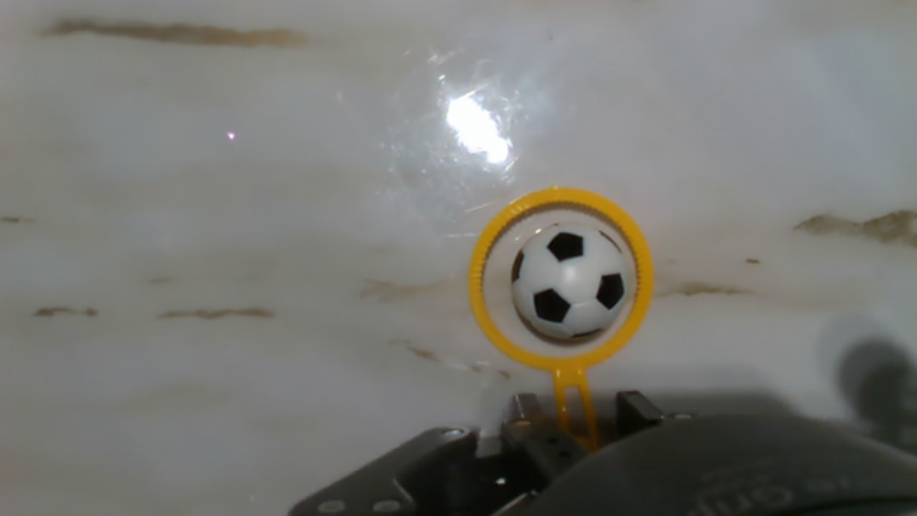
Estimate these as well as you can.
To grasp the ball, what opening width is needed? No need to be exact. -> About 3 cm
